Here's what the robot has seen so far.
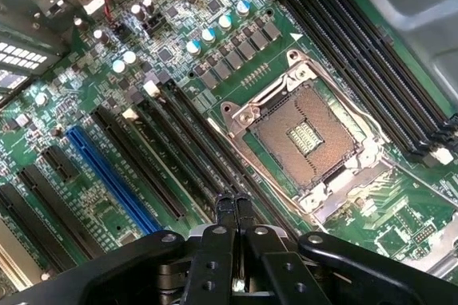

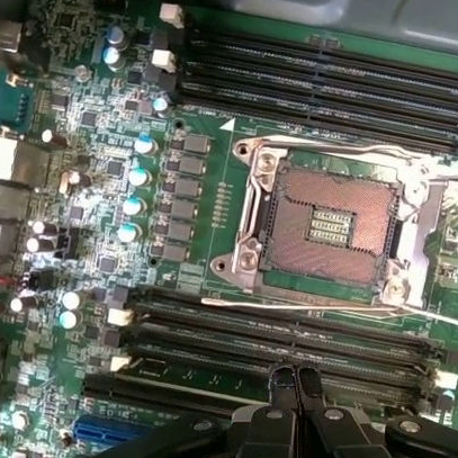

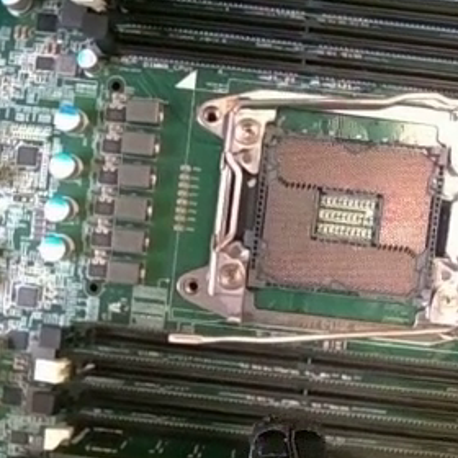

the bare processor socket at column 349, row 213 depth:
8 inches
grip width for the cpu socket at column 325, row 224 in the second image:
2 inches
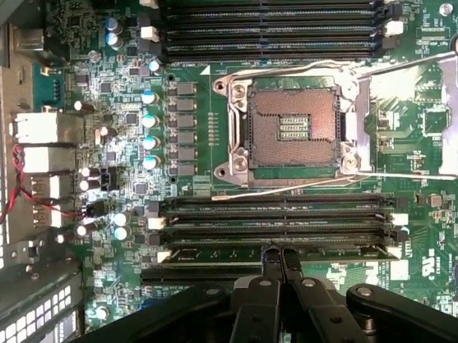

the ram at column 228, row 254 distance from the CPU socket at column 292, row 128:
4 inches
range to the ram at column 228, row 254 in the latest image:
8 inches
